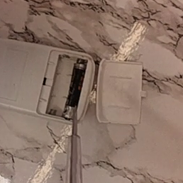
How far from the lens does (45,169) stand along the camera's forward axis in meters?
0.18

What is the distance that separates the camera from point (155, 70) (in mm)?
195

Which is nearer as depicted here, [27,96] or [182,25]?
[27,96]

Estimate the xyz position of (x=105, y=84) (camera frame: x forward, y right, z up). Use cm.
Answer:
(19.1, 1.1, 0.6)

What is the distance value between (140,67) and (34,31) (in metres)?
0.09

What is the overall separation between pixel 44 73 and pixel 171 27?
11.4 cm

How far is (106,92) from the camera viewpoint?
0.19 meters

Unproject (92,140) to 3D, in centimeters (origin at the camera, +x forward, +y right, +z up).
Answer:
(18.9, 0.1, -3.8)

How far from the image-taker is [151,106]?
19.2cm

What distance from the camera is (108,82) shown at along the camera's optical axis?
0.19 metres

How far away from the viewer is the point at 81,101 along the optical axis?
179mm

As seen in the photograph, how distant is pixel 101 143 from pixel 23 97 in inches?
2.73

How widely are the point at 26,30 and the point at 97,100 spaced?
0.08m

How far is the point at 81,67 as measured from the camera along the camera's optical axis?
0.18 metres

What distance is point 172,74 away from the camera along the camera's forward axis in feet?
0.64
